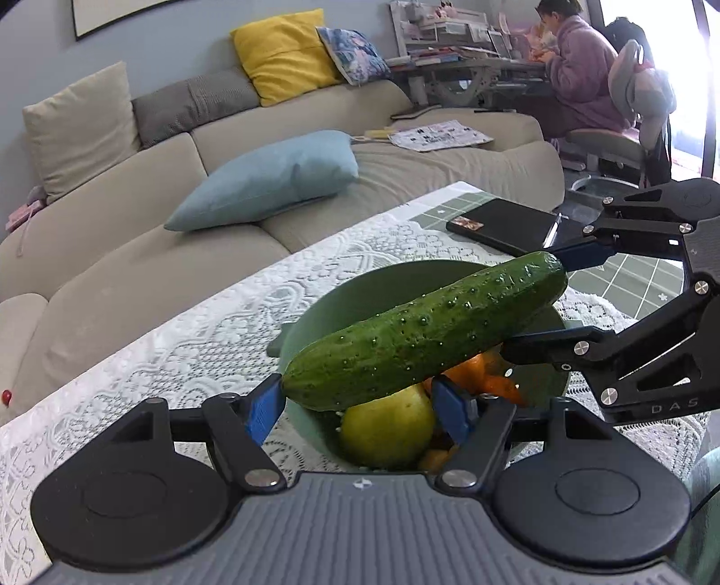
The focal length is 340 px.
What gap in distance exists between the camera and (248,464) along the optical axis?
0.208 feet

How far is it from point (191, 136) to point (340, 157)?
72.2 centimetres

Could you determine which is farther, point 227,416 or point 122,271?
point 122,271

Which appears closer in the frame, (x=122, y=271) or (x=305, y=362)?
(x=305, y=362)

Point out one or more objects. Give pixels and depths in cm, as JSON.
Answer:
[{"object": "pale blue cushion", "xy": [266, 180], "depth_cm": 65.4}, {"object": "table", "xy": [158, 351], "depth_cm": 39.3}, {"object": "cucumber", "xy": [428, 333], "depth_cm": 14.2}, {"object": "yellow-green fruit", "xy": [387, 432], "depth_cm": 19.6}, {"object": "black notebook", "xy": [504, 225], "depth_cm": 46.0}, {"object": "green bowl", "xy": [324, 306], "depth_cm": 27.0}]

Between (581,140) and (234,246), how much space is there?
4.743 feet

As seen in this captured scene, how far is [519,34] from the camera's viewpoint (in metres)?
1.383

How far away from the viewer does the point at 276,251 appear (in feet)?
2.018

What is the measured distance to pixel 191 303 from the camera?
0.494m

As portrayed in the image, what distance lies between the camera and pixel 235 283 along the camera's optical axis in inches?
20.52

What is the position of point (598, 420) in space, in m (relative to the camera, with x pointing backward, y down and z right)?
(-0.073, 0.034, 0.067)

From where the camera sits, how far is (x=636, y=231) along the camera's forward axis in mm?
126

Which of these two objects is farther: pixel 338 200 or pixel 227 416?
pixel 338 200

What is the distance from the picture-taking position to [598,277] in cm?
34.4

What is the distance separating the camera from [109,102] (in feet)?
2.601

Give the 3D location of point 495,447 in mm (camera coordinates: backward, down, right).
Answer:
(-69, 35, 31)

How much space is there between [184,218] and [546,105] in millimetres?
1542

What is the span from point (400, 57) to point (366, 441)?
1.696m
